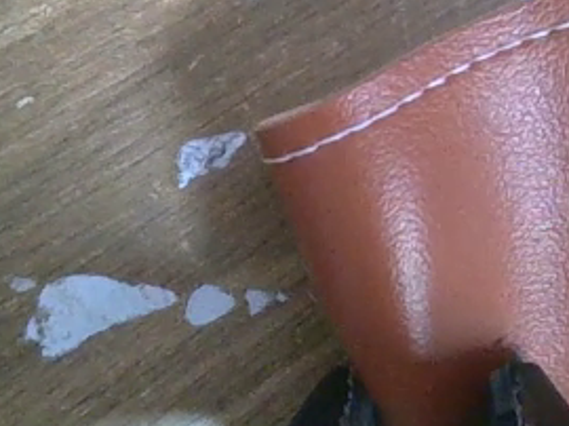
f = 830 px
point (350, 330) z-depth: 85 millimeters
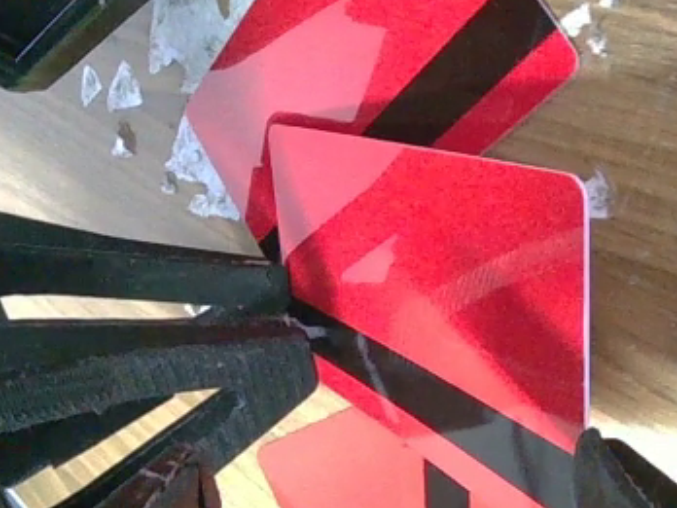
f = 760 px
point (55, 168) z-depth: 233 millimeters
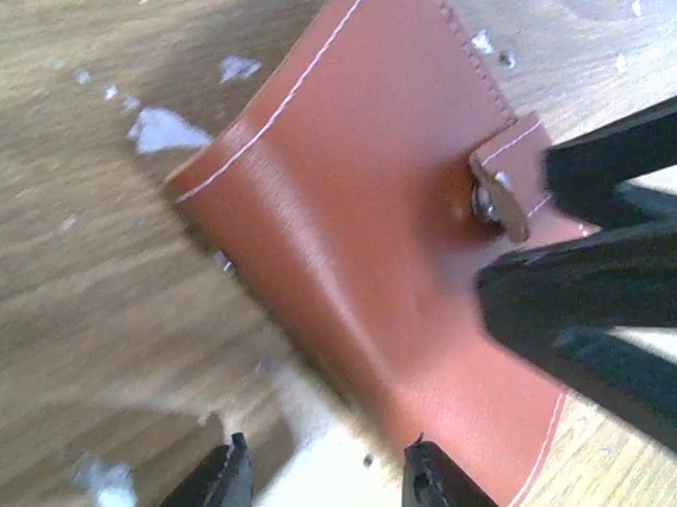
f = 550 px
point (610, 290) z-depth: 72 millimeters
